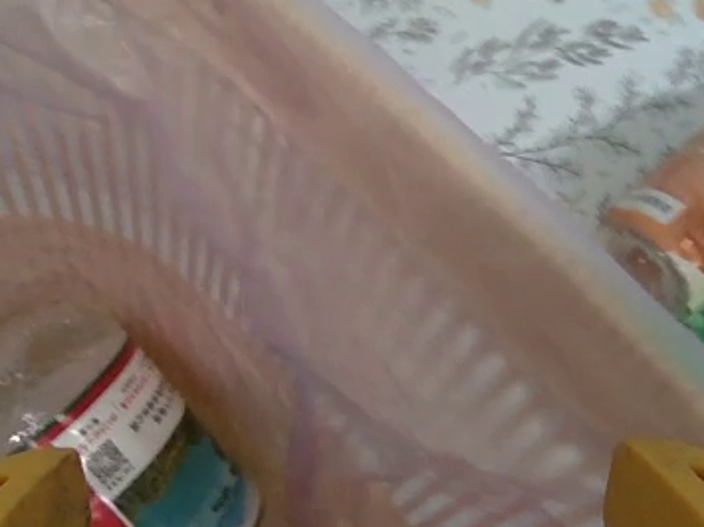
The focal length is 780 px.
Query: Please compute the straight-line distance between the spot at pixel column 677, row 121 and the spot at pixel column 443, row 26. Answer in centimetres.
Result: Around 13cm
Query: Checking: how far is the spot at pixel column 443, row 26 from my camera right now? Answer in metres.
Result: Around 0.43m
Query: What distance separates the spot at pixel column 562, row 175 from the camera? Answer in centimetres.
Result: Around 40cm
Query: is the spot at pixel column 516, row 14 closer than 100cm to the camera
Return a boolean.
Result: True
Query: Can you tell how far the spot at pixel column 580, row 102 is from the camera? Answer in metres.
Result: Around 0.41m
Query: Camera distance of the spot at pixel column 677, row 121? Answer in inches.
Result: Around 16in
